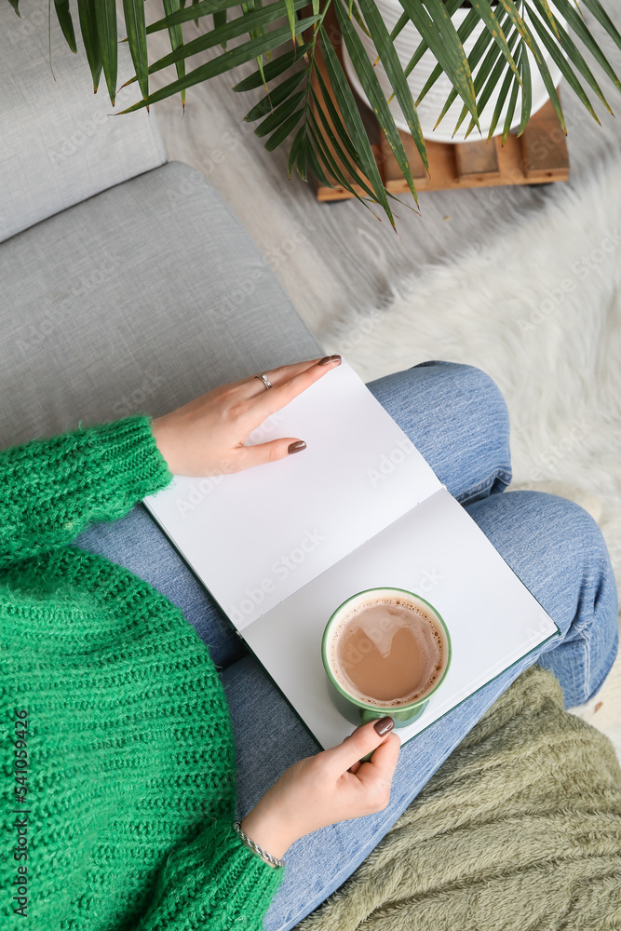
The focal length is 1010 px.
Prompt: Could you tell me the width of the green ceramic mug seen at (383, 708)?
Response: ~99mm

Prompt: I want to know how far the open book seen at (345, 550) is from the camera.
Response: ~813mm

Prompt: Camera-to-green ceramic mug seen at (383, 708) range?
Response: ~702mm

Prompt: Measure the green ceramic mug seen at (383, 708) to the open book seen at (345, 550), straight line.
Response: ~152mm

